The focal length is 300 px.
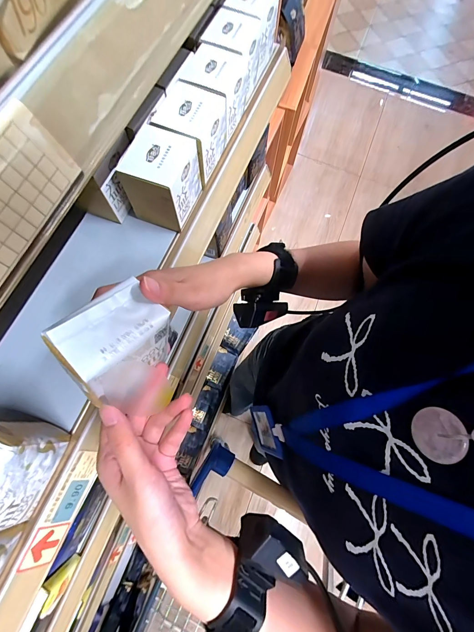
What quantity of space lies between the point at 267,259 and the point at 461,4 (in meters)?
2.672

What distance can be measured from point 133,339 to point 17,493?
0.163m

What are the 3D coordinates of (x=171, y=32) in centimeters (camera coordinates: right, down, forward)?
(-3.9, -16.6, 17.6)

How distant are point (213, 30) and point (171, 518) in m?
0.525

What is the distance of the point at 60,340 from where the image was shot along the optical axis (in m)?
0.191

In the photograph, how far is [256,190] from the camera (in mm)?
707

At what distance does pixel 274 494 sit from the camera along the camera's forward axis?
1.319ft

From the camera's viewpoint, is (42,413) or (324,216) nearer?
(42,413)

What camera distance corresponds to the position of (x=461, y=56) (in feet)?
6.039

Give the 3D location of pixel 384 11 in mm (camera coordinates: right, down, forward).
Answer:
(891, -1848, 1820)

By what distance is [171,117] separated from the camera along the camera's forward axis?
1.098ft

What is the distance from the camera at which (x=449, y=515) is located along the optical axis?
0.159 m

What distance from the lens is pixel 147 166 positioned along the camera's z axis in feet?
1.016

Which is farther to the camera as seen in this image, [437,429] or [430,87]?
[430,87]

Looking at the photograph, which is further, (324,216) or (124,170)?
(324,216)

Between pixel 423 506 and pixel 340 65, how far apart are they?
244.6cm

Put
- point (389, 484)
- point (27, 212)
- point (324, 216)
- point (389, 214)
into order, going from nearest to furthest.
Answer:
point (27, 212) < point (389, 484) < point (389, 214) < point (324, 216)

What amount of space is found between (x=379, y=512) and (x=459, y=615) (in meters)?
0.053

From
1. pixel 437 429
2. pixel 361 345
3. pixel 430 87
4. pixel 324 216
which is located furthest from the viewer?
pixel 430 87

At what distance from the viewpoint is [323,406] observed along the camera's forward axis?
245 millimetres

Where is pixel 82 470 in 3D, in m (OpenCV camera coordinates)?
(-0.161, 0.161, 0.313)

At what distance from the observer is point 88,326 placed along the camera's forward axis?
0.202 metres

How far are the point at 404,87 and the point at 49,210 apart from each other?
2670 millimetres
